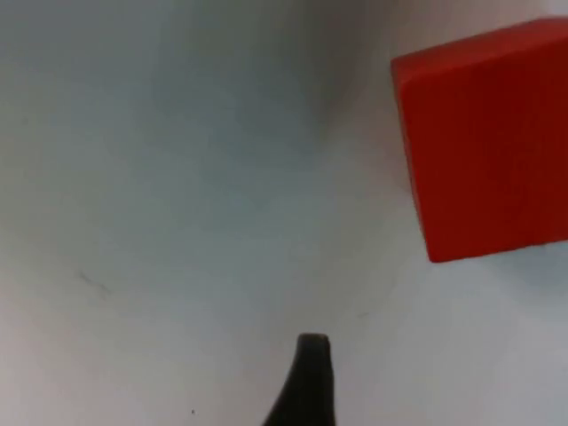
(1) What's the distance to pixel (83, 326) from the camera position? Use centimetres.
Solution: 23.6
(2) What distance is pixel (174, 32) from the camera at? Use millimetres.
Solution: 183
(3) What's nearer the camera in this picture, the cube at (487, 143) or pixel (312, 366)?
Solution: pixel (312, 366)
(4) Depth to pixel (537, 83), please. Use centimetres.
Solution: 12.4
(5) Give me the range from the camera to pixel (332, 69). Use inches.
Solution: 7.1
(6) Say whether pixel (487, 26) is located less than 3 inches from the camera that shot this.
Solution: no
